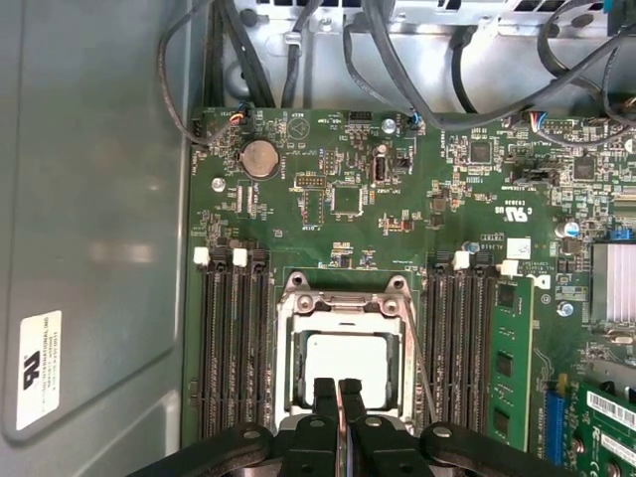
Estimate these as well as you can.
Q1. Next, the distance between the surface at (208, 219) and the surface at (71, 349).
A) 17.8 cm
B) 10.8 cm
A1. B

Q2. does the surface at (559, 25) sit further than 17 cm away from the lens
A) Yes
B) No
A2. A

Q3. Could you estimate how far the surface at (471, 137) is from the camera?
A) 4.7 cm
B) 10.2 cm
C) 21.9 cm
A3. C

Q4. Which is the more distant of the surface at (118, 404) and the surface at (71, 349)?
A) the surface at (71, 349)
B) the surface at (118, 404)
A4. B

